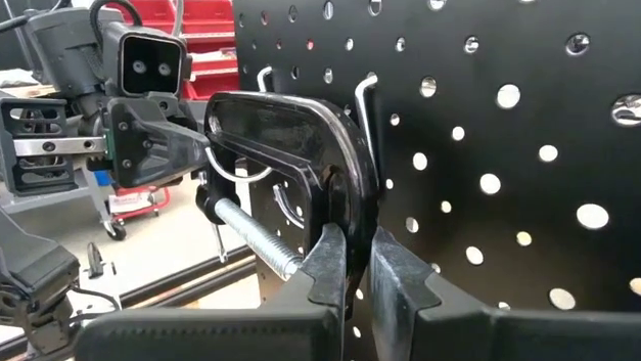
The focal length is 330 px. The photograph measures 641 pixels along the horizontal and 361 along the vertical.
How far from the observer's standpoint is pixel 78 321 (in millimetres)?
447

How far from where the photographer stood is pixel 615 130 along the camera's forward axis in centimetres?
9.0

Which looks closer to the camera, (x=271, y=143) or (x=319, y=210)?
(x=319, y=210)

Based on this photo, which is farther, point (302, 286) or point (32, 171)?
point (32, 171)

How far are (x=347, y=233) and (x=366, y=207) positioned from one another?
11 mm

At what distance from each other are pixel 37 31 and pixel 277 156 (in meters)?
0.251

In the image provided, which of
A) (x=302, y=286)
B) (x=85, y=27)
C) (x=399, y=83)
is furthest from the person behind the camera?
(x=85, y=27)

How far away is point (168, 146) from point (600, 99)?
0.738ft

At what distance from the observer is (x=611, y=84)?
0.089 m

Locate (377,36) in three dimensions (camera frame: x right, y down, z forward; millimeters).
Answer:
(26, -65, 149)

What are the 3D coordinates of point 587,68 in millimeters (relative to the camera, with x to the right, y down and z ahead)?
(76, -32, 92)

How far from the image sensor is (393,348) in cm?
7.1

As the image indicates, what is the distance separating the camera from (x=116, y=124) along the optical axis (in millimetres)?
214

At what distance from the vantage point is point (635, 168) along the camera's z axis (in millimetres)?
89

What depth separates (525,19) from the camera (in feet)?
0.335

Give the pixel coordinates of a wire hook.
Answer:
(362, 111)

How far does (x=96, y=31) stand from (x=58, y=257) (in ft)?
1.007

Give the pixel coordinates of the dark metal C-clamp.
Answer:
[287,141]

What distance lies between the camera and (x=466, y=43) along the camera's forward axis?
0.387 ft
